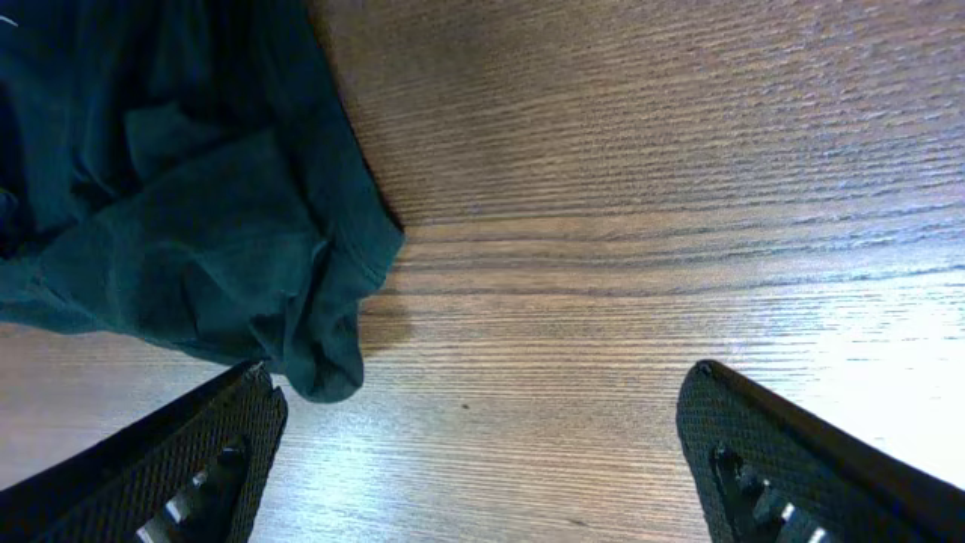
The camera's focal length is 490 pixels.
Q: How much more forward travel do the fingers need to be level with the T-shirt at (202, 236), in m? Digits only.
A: 0.090
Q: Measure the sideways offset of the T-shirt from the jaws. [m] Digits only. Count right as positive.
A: -0.099
